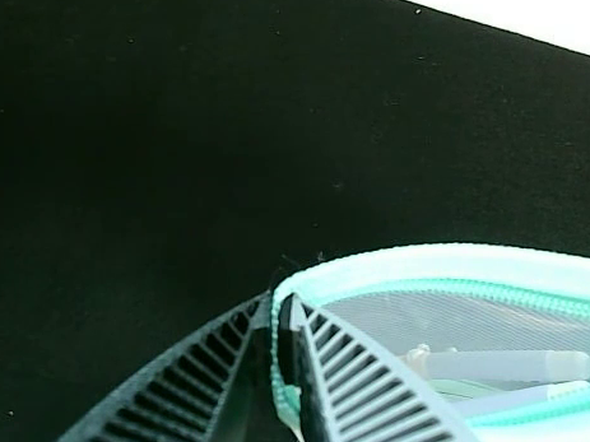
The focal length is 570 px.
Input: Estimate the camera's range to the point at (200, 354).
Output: 11.6 cm from the camera.
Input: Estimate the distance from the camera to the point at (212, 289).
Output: Somewhere near 29.3 cm.
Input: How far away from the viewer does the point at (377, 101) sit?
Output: Roughly 31.7 cm.
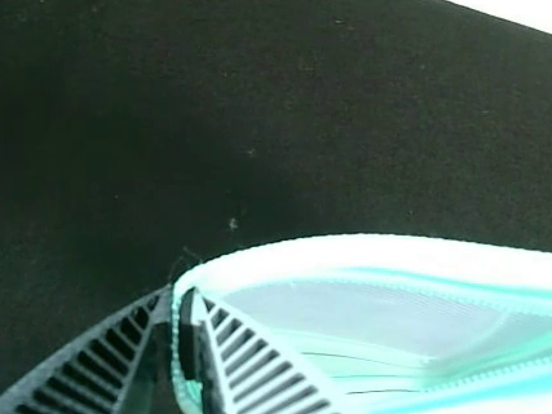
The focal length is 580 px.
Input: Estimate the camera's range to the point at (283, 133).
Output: 30.1 cm from the camera.
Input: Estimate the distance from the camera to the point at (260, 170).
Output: Somewhere near 29.5 cm.
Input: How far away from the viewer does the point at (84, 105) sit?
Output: Roughly 28.8 cm.
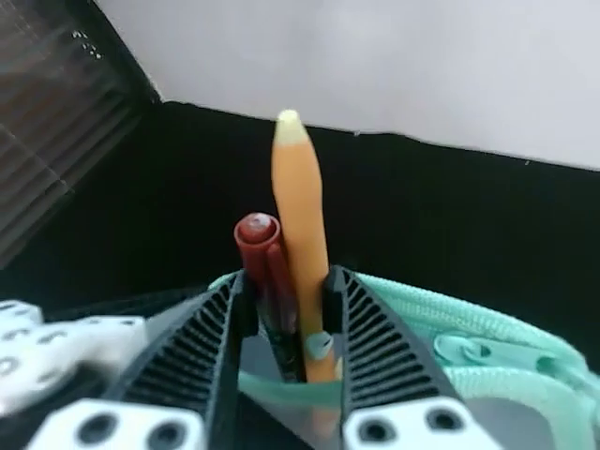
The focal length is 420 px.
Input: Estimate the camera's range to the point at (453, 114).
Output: 41.4 cm from the camera.
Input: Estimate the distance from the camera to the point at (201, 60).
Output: Somewhere near 54.3 cm.
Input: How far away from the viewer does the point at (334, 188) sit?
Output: Roughly 46.4 cm.
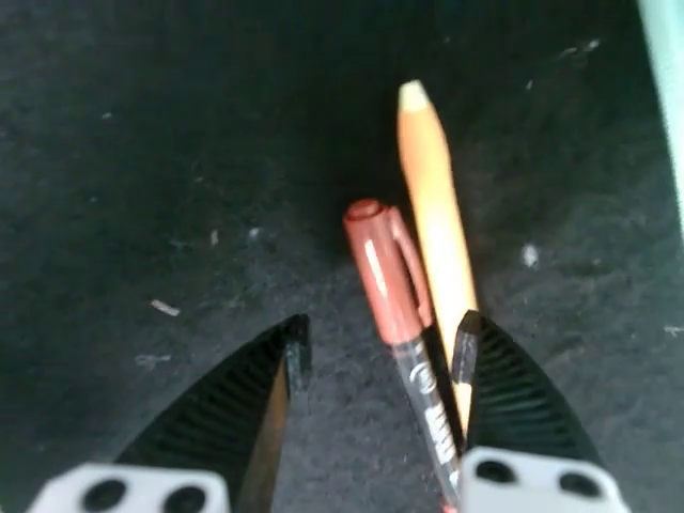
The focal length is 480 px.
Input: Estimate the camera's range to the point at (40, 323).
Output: 14.7 cm from the camera.
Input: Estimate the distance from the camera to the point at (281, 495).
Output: Somewhere near 18.3 cm.
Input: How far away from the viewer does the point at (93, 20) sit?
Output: Roughly 11.4 cm.
